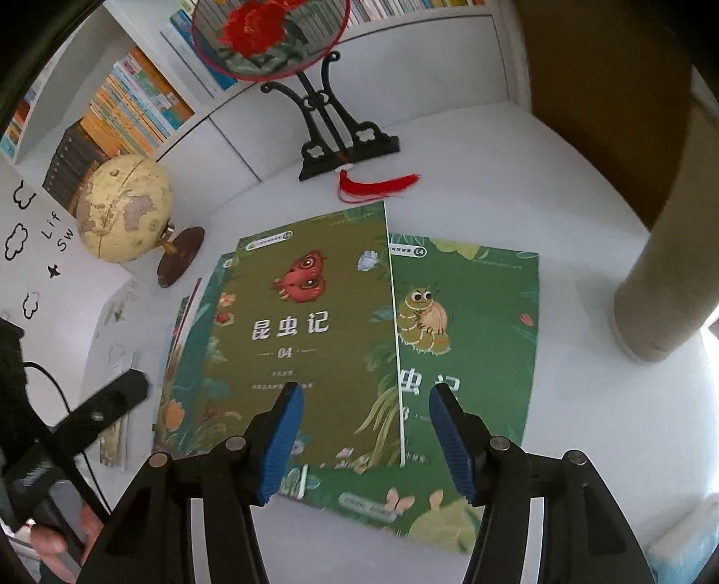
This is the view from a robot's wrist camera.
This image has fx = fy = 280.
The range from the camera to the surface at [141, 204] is 282 mm.
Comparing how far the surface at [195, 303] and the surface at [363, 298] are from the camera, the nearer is the surface at [363, 298].
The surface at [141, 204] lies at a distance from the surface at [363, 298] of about 369 mm.
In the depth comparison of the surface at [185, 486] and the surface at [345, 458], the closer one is the surface at [185, 486].
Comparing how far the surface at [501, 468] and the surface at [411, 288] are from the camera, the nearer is the surface at [501, 468].
